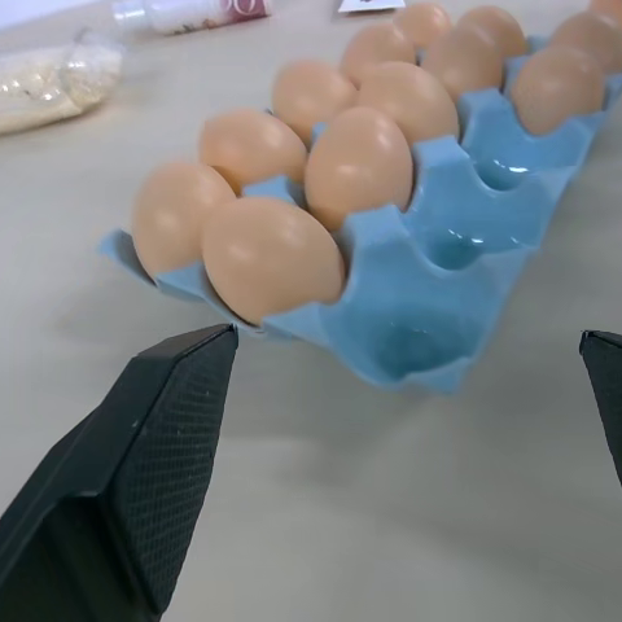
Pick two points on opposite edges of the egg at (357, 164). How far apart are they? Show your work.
Physical span ~ 3.9 cm
Edge pixels: (305, 181), (409, 149)
Span in the image = sqrt((409 - 305)**2 + (181 - 149)**2) = 109 px
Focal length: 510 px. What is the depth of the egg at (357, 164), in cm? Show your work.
Distance = focal length * physical span / span in the image = 510 * 3.9 / 109 = 18.2 cm
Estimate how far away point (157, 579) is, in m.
0.066
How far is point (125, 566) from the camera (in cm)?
6.1
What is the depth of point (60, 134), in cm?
35.8
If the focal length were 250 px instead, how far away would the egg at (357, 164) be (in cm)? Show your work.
Distance = focal length * physical span / span in the image = 250 * 3.9 / 109 = 8.9 cm
